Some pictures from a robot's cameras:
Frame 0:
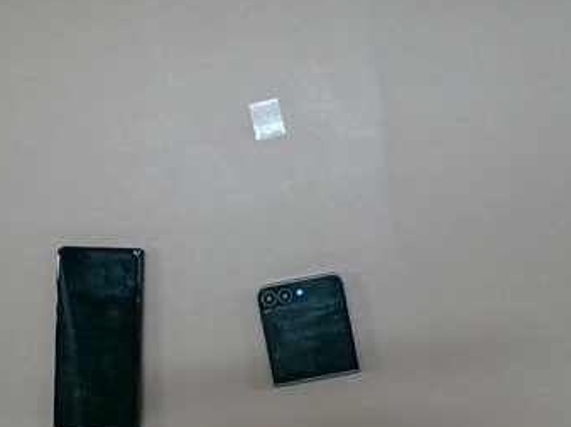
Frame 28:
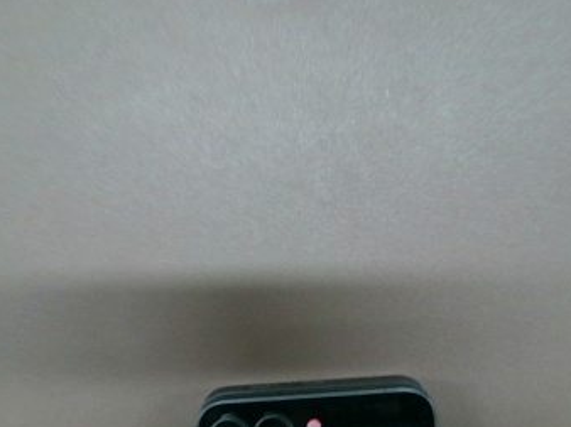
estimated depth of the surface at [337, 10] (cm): 19.5
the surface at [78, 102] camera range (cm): 19.4
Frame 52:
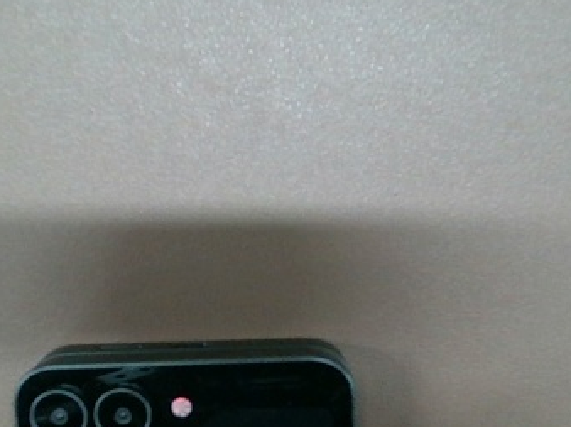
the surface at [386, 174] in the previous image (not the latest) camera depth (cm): 19.7
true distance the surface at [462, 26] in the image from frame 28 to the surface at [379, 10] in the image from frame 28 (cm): 2.4
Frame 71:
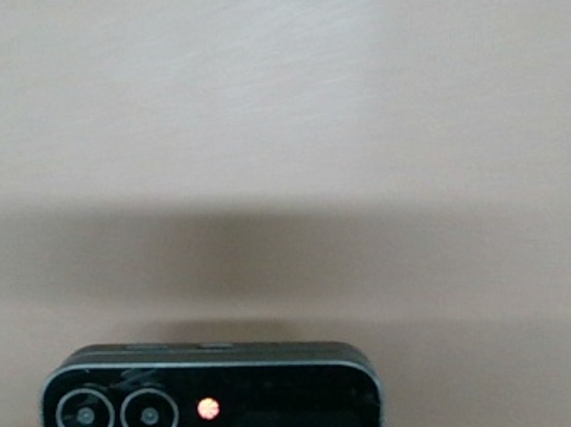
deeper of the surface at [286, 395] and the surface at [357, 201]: surface at [357, 201]
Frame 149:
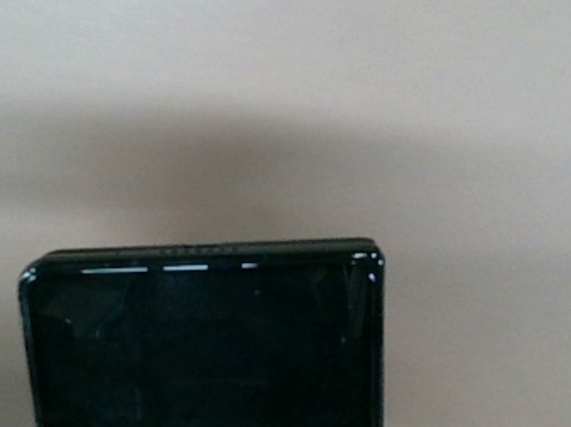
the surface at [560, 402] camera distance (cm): 27.5
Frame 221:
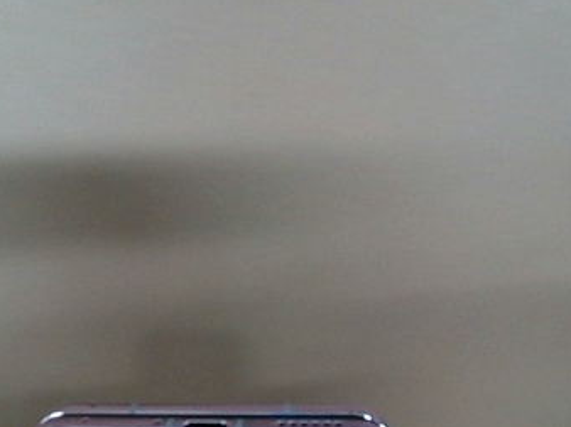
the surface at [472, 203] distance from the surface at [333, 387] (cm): 9.1
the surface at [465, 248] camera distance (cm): 26.7
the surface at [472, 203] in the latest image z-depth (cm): 26.3
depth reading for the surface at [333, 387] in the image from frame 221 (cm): 25.8
